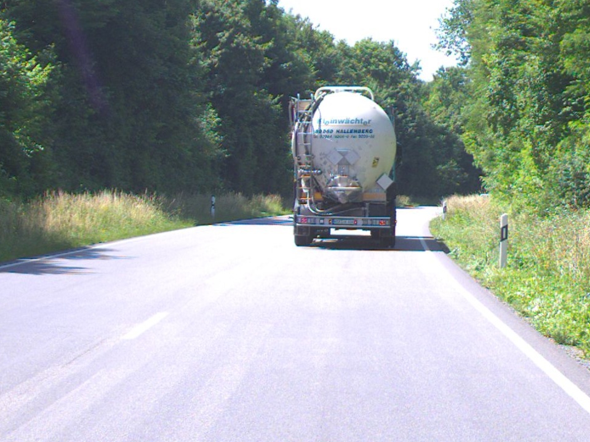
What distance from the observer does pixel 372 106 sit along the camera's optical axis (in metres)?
49.5

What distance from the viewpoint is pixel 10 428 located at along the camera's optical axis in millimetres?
13046

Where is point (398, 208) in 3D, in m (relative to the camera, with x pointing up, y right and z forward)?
(0.29, 2.45, 49.60)

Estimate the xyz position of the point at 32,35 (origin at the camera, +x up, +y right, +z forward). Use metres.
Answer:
(6.50, -9.21, 74.59)

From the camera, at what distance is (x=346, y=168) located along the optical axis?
162 feet

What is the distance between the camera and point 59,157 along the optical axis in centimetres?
7123

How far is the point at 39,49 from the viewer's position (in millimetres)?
68519

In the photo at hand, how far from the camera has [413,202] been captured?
169ft

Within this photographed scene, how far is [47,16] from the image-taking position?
79.5 meters

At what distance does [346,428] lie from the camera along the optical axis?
43.2 ft

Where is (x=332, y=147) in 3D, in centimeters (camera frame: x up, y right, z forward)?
(171, 88, 4950)

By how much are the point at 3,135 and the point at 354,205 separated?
13034mm

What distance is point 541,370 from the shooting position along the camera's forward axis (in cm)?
1740
